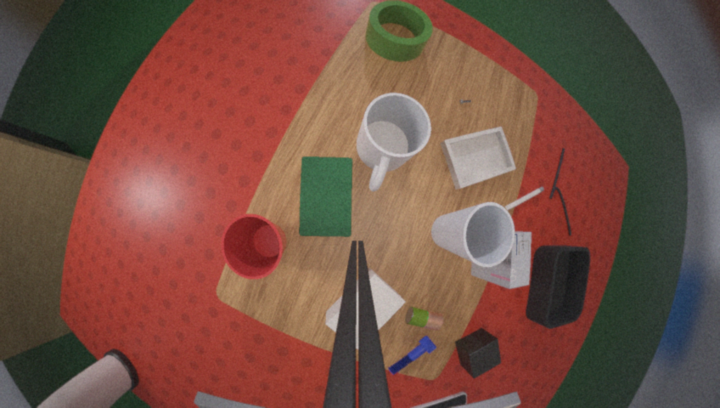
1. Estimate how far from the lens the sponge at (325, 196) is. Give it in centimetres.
32.2 centimetres
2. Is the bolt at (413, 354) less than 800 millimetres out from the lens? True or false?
true
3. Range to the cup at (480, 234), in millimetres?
312 millimetres
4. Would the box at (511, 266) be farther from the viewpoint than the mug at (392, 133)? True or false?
false
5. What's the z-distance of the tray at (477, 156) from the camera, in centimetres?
37.4 centimetres
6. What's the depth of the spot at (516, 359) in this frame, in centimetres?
36.6 centimetres
